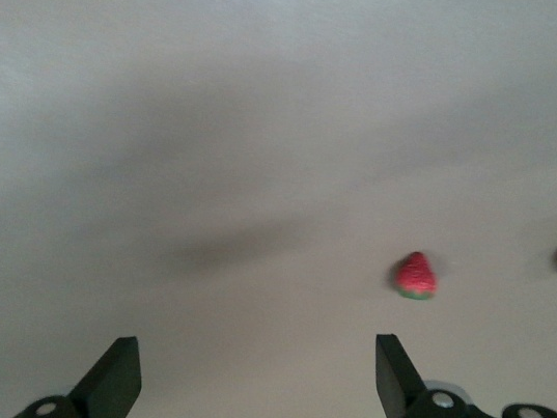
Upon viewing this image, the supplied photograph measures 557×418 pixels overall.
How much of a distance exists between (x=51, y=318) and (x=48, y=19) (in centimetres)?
23.2

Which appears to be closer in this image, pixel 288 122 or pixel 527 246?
pixel 288 122

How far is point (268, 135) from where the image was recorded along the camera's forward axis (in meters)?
0.278

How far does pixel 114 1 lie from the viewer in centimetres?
23.8

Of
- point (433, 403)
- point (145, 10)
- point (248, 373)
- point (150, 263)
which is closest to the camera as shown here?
point (433, 403)

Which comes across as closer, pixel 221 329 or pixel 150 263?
pixel 150 263

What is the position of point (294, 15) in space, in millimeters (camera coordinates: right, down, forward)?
(10, -121, 246)

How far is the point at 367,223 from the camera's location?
312 millimetres

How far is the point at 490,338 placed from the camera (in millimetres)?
370

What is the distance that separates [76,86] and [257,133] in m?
0.121

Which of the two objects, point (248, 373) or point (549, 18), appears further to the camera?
point (248, 373)

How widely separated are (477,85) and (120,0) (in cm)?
23.8

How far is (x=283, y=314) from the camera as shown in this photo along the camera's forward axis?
1.139ft

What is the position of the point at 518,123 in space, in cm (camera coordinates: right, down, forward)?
(17.3, -6.1, 28.3)

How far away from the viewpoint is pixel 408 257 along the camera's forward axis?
1.075 feet

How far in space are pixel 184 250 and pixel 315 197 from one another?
110 mm

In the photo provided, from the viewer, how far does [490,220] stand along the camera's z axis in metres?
0.316

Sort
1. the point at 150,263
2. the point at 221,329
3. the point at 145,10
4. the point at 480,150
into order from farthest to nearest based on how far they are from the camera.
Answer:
the point at 221,329 > the point at 150,263 > the point at 480,150 > the point at 145,10

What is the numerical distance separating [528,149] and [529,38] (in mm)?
79

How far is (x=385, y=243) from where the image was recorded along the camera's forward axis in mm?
321

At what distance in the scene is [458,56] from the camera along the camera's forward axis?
26.1 centimetres

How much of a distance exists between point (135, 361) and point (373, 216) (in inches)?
8.29

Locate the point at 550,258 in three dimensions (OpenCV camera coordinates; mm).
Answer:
(230, 42, 335)
